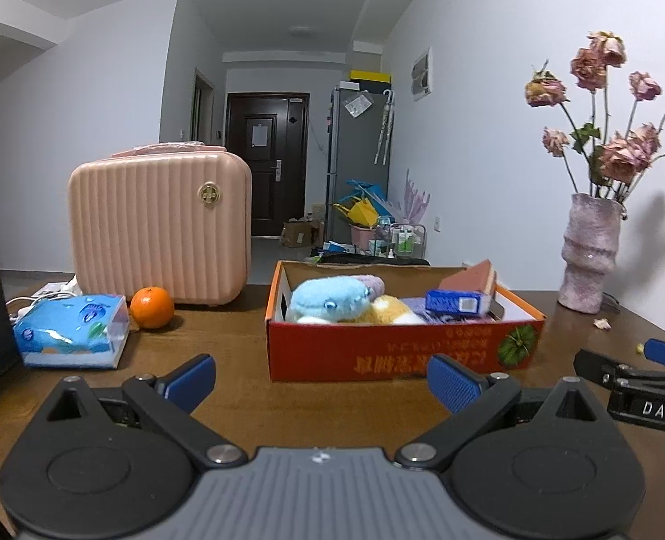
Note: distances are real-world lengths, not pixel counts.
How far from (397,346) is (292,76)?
4791 mm

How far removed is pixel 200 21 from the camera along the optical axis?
257.4cm

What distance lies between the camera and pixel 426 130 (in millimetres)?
2038

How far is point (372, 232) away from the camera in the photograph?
2.556 metres

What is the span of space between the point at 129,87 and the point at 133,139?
47.8cm

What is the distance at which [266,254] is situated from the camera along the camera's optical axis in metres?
3.909

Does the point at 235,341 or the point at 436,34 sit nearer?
the point at 235,341

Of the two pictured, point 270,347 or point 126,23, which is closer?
point 270,347

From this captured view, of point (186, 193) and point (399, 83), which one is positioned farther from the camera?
point (399, 83)

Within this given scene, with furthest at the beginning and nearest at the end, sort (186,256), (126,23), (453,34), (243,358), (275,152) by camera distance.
(275,152) → (126,23) → (453,34) → (186,256) → (243,358)

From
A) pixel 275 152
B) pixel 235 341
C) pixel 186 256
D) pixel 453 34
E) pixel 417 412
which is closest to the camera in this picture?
pixel 417 412

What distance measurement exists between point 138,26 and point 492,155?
2.917 m

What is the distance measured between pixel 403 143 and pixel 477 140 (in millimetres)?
1237

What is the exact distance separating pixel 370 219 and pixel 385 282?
211.5 centimetres

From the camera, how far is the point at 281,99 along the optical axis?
427.5 centimetres

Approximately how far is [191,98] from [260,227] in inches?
88.45

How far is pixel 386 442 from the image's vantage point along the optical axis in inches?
9.85

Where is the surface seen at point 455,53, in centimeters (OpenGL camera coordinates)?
(70.0, 121.5, -148.7)

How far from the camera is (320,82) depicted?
165.80 inches

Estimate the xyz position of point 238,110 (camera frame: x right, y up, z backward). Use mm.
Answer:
(-1338, 2297, -4257)

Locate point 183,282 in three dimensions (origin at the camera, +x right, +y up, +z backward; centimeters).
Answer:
(-22.0, -1.8, -46.0)

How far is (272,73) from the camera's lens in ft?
13.416

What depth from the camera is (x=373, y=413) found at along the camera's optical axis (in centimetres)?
28.8
